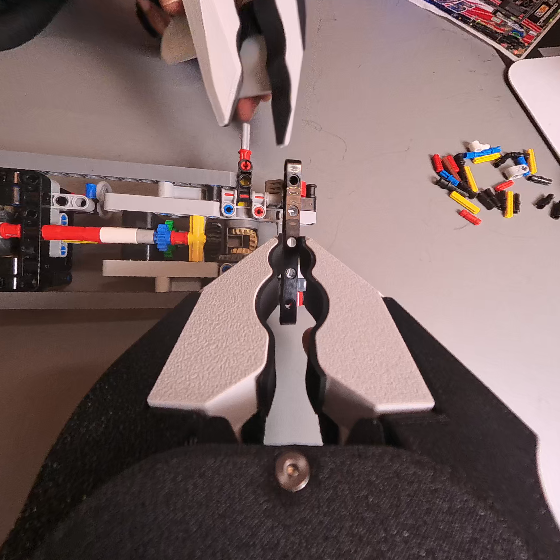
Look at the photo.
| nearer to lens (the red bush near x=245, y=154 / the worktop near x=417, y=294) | the red bush |
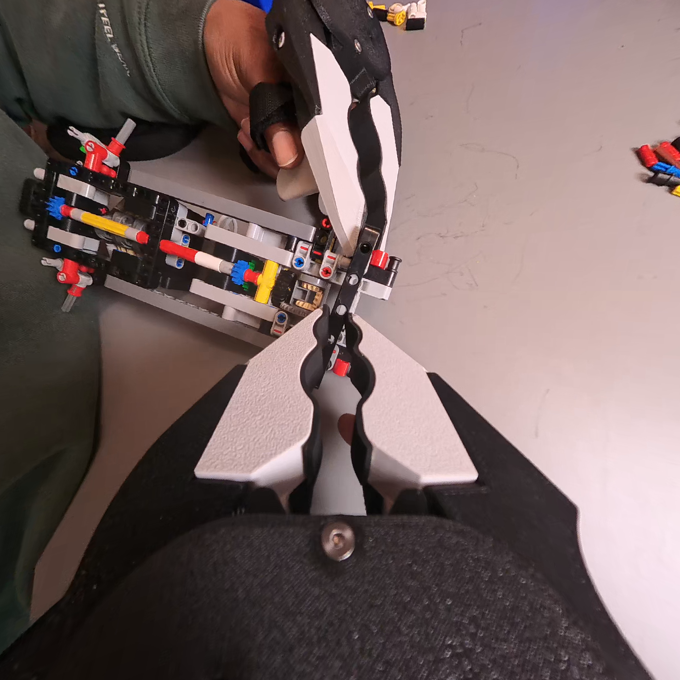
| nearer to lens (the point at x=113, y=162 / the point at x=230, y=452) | the point at x=230, y=452 |
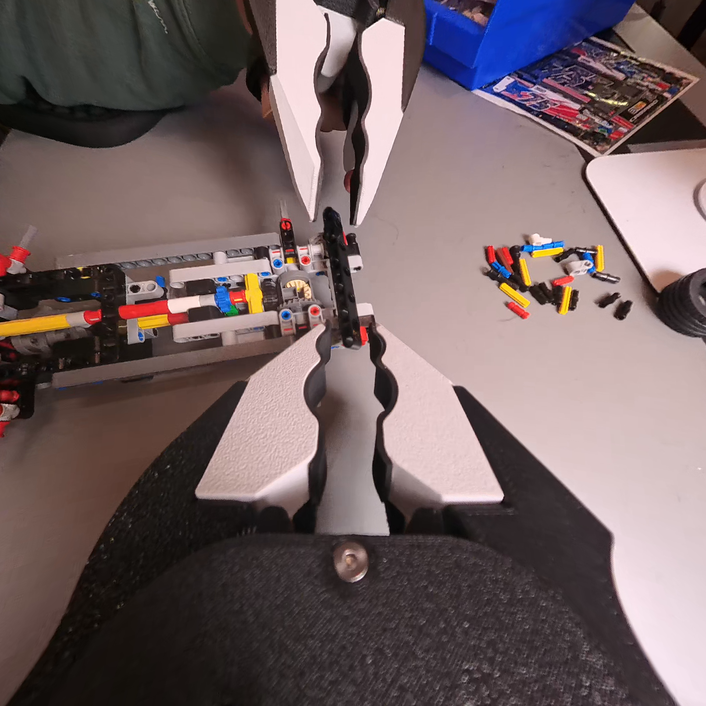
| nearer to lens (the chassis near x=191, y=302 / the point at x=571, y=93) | the chassis near x=191, y=302 |
